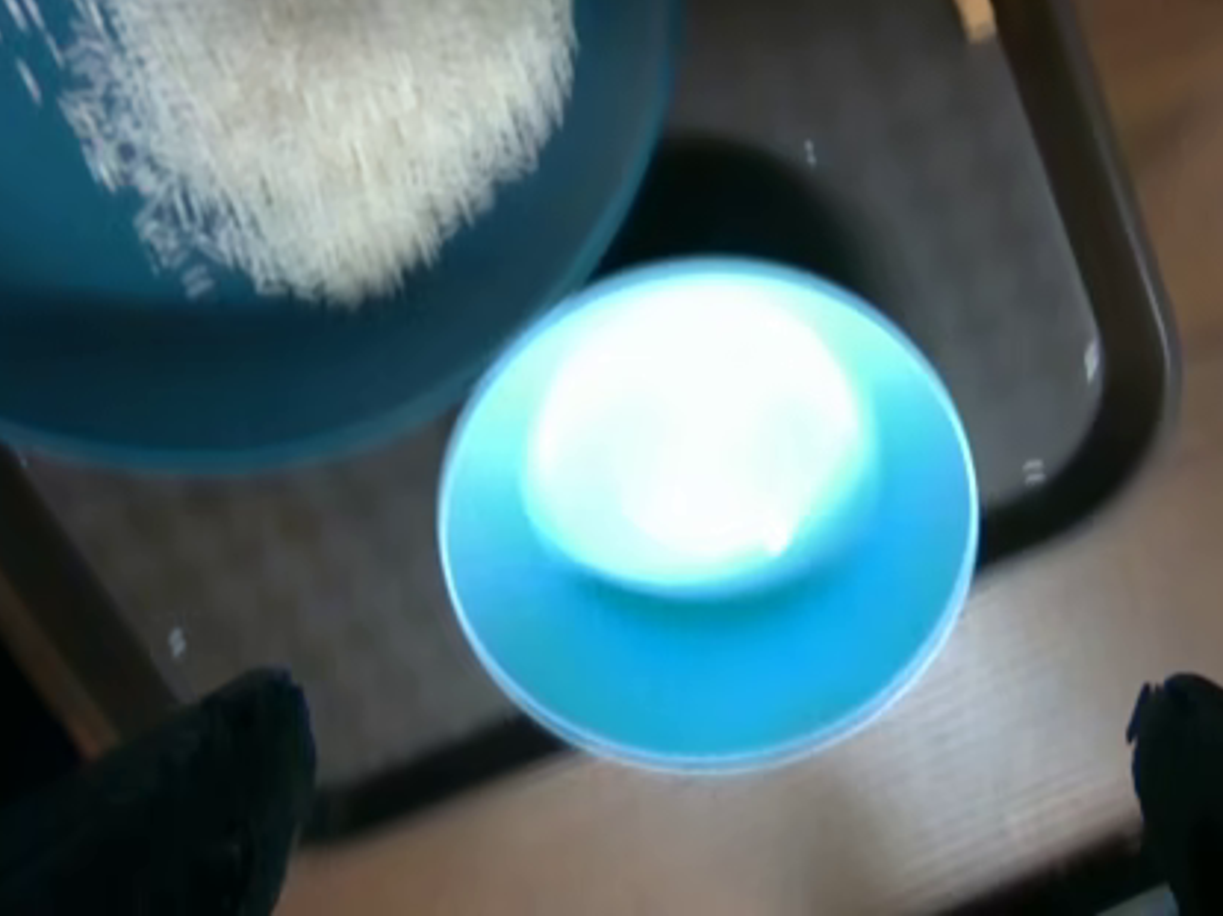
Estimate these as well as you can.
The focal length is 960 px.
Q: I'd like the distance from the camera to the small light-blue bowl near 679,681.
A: Somewhere near 9.6 in.
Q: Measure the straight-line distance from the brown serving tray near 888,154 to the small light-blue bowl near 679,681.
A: About 5.7 in, straight-line.
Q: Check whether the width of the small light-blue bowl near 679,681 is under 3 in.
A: nope
